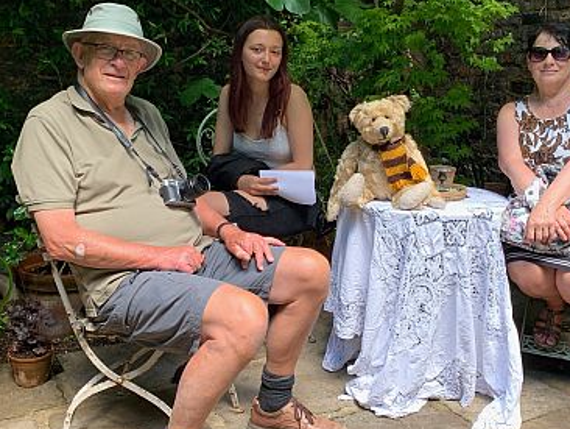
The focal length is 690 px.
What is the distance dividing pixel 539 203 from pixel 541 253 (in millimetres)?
182

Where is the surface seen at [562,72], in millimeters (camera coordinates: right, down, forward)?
(1052, -536, 2555)

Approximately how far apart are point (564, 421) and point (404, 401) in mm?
549

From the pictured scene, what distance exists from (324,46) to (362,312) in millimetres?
1514

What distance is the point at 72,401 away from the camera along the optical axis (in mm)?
2293

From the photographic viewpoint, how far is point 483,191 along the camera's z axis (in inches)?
113

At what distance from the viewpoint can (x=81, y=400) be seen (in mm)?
2193

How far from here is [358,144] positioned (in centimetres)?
258

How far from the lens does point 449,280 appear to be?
93.4 inches

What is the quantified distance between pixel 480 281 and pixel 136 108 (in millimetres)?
1313

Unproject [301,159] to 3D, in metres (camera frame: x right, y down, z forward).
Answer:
(0.07, -0.22, 2.81)

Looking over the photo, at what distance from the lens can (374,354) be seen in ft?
8.20

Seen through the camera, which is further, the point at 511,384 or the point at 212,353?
the point at 511,384

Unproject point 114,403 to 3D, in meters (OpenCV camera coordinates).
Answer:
(-0.61, 0.67, 2.49)

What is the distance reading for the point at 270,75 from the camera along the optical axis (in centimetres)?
269

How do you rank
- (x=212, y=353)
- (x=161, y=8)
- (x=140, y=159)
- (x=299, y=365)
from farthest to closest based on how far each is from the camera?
(x=161, y=8)
(x=299, y=365)
(x=140, y=159)
(x=212, y=353)

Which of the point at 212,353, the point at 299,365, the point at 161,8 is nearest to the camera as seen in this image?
the point at 212,353

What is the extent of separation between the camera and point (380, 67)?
132 inches

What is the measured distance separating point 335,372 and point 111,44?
1.52 m

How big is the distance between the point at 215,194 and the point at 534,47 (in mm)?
1341

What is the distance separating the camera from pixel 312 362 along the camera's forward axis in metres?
2.86

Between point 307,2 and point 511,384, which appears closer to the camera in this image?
point 511,384

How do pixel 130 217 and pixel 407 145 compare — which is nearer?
pixel 130 217
